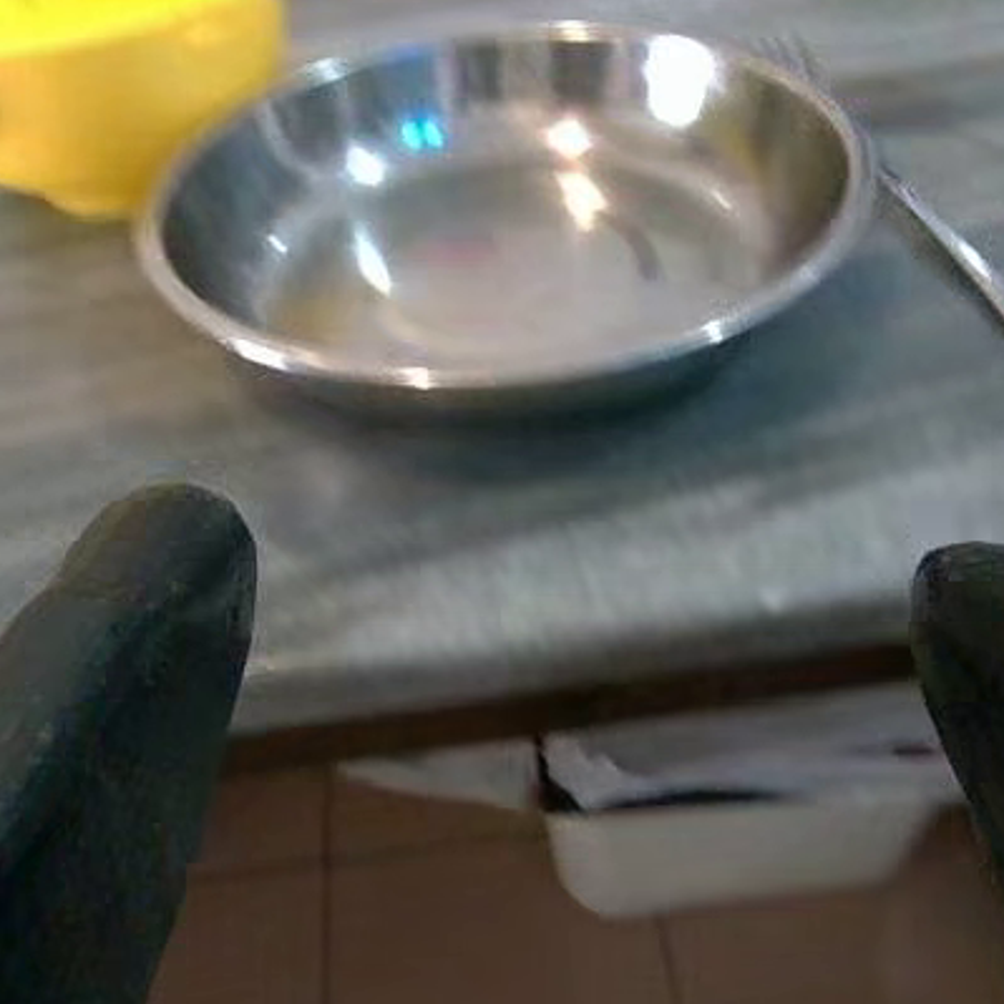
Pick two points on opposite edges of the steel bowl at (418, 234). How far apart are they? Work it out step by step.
True size ≈ 15.7 cm
Opposite edges: (148, 270), (871, 174)
Size in pixels = √((871 − 148)² + (270 − 174)²) = 729 px
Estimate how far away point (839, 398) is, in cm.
20.6
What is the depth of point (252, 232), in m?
0.25
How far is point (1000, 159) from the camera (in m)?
0.26
